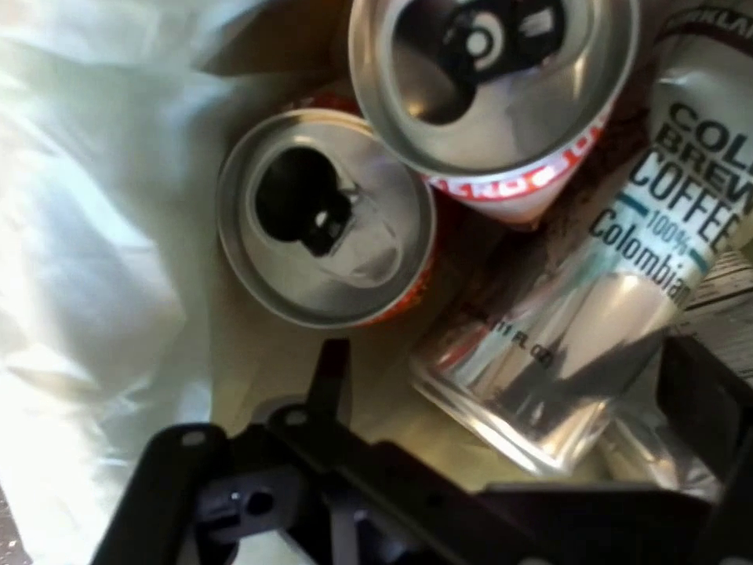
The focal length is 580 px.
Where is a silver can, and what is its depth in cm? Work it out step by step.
Pixel: (325, 209)
Edges: (327, 110), (327, 327)
Size in the image = 327 - 110 = 217 px
True size ≈ 5.4 cm
Distance from the camera = focal length × true size / size in the image = 580 × 5.4 / 217 = 14.4 cm
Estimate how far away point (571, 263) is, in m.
0.145
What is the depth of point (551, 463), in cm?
14.7
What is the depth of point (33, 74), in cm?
7.3
